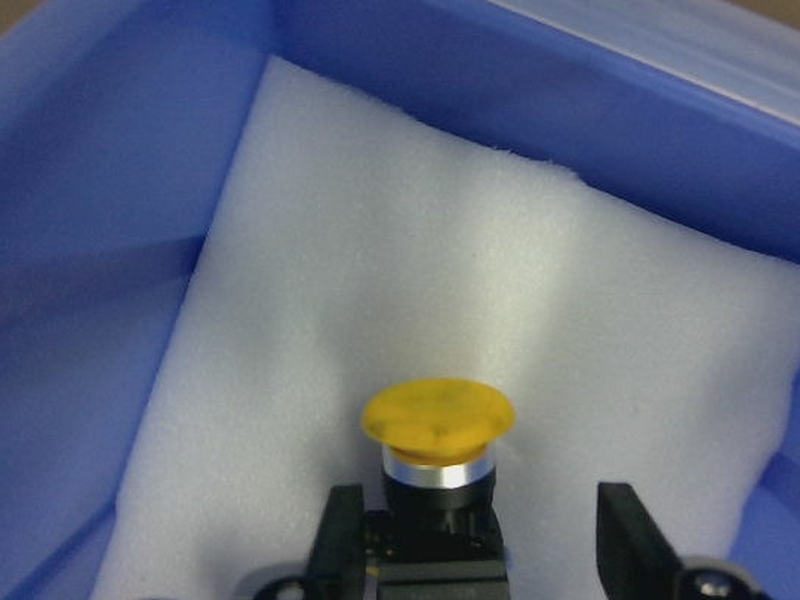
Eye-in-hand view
Question: How much reach is still needed along the approach axis to get level with the yellow button seen at (x=436, y=424)?
Answer: approximately 1.4 centimeters

Question: With a tolerance of 5 centimeters, is the gripper pointed at the yellow button seen at (x=436, y=424)?
Answer: yes

